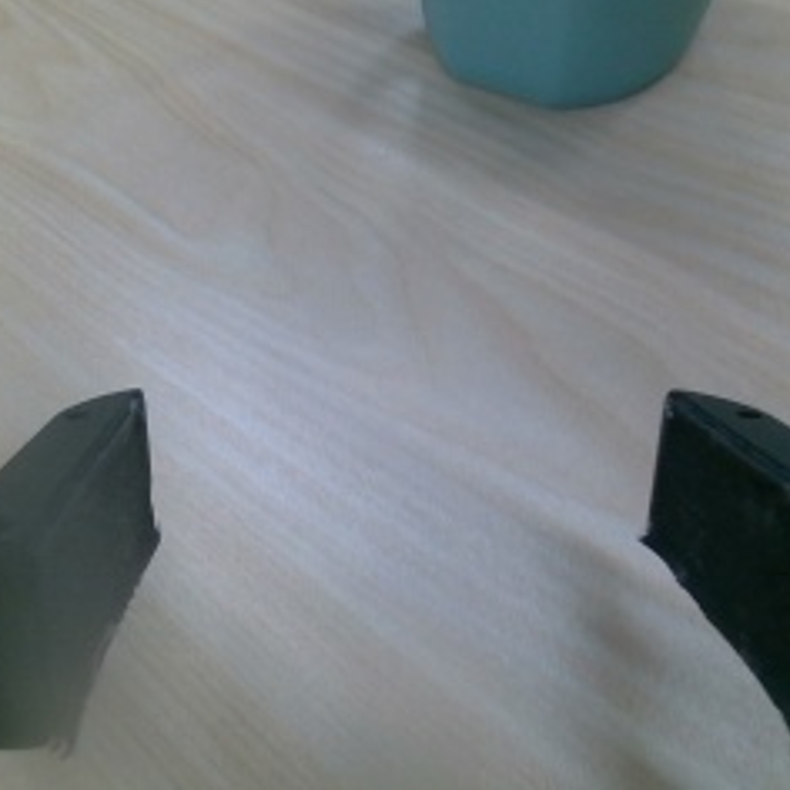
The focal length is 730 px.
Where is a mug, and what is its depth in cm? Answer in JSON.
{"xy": [557, 45], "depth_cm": 16.7}
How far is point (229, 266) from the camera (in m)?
0.176
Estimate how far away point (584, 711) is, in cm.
12.0
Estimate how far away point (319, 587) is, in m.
0.136
